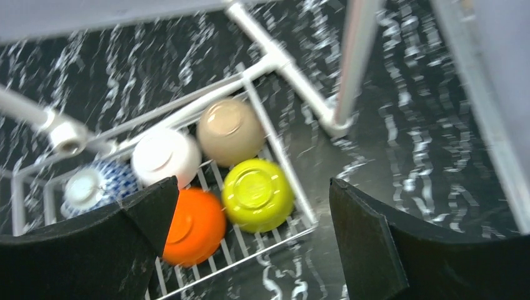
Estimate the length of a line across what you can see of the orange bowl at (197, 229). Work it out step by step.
Real size ≈ 10.8 cm
Opposite edges: (187, 266), (207, 192)
Apparent size = √((207 − 187)² + (266 − 192)²) = 77 px
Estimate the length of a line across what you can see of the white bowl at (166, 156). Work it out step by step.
Real size ≈ 10.5 cm
Opposite edges: (132, 155), (200, 160)
Apparent size = √((200 − 132)² + (160 − 155)²) = 68 px
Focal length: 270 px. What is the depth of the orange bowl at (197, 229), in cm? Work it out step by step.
Distance from the camera = focal length × real size ÷ apparent size = 270 × 10.8 ÷ 77 = 37.9 cm
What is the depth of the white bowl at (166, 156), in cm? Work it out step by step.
Distance from the camera = focal length × real size ÷ apparent size = 270 × 10.5 ÷ 68 = 41.7 cm
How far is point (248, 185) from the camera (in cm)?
37.8
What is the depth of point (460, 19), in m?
0.54
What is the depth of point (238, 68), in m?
0.57
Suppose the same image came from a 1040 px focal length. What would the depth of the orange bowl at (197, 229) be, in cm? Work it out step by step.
Distance from the camera = focal length × real size ÷ apparent size = 1040 × 10.8 ÷ 77 = 145.9 cm
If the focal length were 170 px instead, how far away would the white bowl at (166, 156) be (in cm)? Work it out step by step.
Distance from the camera = focal length × real size ÷ apparent size = 170 × 10.5 ÷ 68 = 26.2 cm
